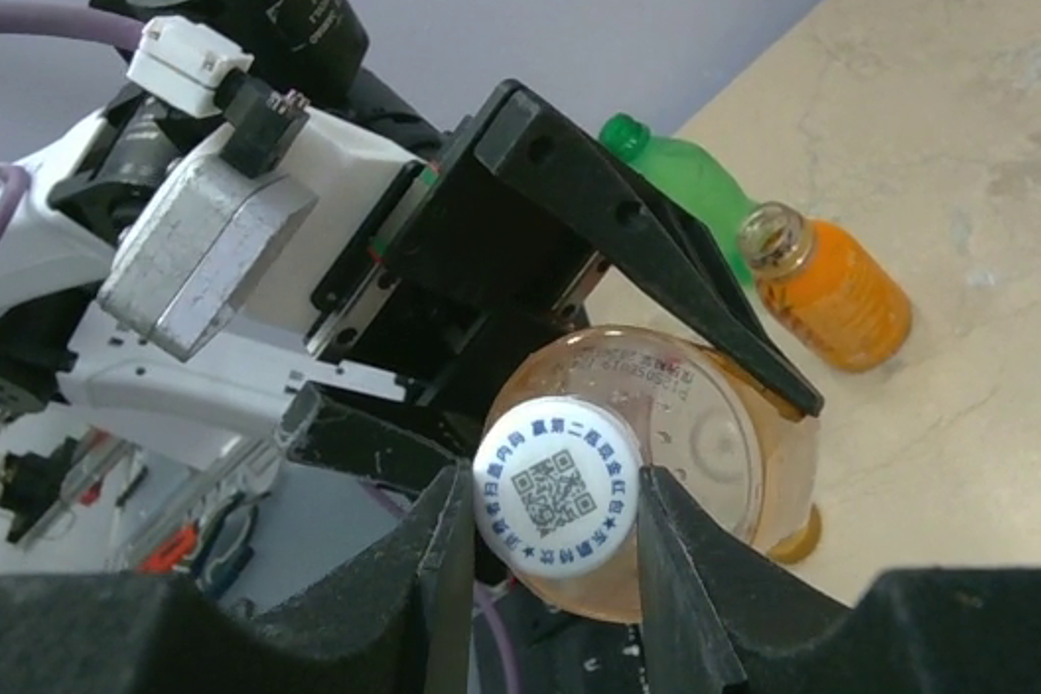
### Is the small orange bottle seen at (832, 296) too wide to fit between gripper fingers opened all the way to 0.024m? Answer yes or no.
Yes.

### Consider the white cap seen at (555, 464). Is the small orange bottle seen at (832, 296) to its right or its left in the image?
right

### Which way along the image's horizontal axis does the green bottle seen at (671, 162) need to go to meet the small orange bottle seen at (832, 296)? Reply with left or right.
right

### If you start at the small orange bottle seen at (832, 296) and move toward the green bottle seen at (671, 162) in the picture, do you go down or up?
up

